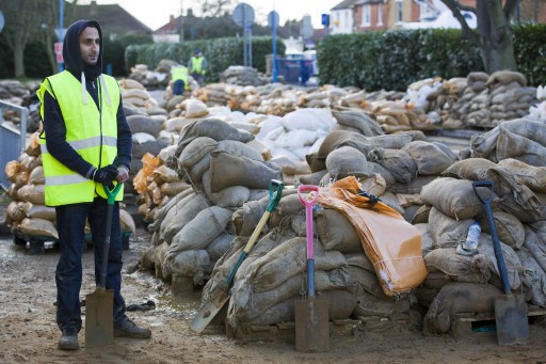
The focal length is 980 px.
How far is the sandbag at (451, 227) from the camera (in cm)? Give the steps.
Edges: (427, 224), (466, 236)
Actual span ≈ 26.3 cm
Span in the image = √((466 - 427)² + (236 - 224)²) = 41 px
Distance from the camera = focal length · actual span / span in the image = 980 · 26.3 / 41 = 628.6 cm
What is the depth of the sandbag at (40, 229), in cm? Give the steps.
Edges: (17, 226), (57, 231)
Actual span ≈ 37.1 cm
Span in the image = √((57 - 17)² + (231 - 226)²) = 40 px
Distance from the camera = focal length · actual span / span in the image = 980 · 37.1 / 40 = 909.0 cm
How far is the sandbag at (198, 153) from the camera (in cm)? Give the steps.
Edges: (178, 165), (212, 138)
Actual span ≈ 35.8 cm
Span in the image = √((212 - 178)² + (165 - 138)²) = 43 px
Distance from the camera = focal length · actual span / span in the image = 980 · 35.8 / 43 = 815.9 cm
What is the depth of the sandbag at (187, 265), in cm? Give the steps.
Edges: (169, 265), (210, 265)
Actual span ≈ 30.9 cm
Span in the image = 210 - 169 = 41 px
Distance from the camera = focal length · actual span / span in the image = 980 · 30.9 / 41 = 738.6 cm
